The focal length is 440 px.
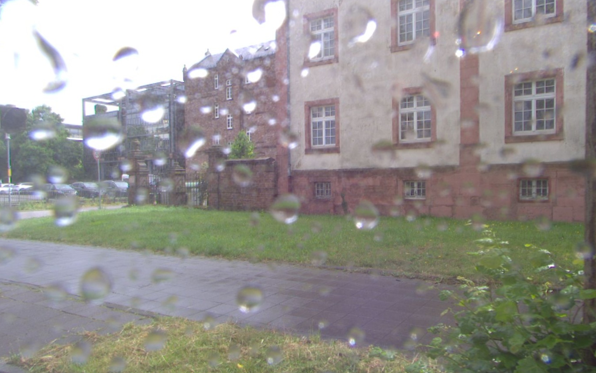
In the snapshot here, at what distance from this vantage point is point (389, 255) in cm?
716

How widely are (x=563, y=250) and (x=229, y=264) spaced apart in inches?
217

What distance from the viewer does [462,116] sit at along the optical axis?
14021 mm

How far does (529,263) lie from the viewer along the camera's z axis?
6.01 m

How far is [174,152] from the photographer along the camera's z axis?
6947cm

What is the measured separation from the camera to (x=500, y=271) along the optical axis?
5.62 metres

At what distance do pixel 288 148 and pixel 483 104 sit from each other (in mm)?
7757

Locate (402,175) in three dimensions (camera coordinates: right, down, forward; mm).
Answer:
(3681, -359, 15114)

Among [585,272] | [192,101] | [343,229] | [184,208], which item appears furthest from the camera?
[192,101]

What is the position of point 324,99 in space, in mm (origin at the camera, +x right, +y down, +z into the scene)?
(1067, -3266, 17048)

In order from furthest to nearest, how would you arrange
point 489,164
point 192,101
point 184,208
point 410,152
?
point 192,101 → point 184,208 → point 410,152 → point 489,164

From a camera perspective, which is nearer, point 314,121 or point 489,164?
point 489,164

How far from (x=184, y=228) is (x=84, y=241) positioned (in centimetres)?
239

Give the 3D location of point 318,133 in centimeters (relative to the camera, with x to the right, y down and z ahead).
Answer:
(93, -232, 1988)

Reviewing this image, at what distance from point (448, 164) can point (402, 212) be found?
2.21 metres

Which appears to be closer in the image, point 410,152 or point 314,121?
point 410,152

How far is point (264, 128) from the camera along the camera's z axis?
58.3m

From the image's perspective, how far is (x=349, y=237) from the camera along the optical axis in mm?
9066

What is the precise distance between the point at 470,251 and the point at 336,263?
88.8 inches

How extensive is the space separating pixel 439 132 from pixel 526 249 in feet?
26.0

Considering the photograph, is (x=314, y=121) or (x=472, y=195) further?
(x=314, y=121)

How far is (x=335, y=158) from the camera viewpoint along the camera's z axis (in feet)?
54.9

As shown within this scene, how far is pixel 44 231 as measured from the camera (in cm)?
1277
